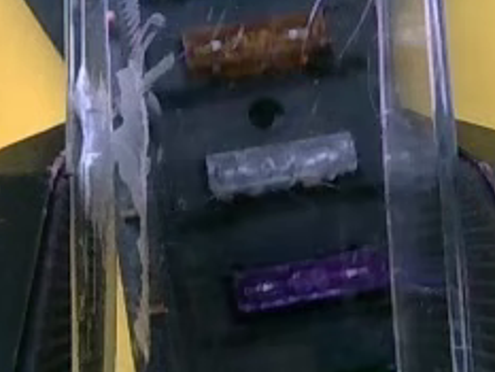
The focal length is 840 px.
Assuming the camera doesn't move, which way should the purple fuse at pixel <351, 275> be pushed sideways so it sits in the horizontal centre of the image? left
Which 3D move takes the red fuse at pixel <281, 43> to the pale grey fuse at pixel <309, 160>, stated as camera left/right, up/down and forward/back distances? Measure in cm. Positive means left and up and forward. [-0.2, -1.3, -0.4]
Ignoring horizontal offset, is the purple fuse at pixel <351, 275> down or up from the red fuse at pixel <281, 43> in the frame? down
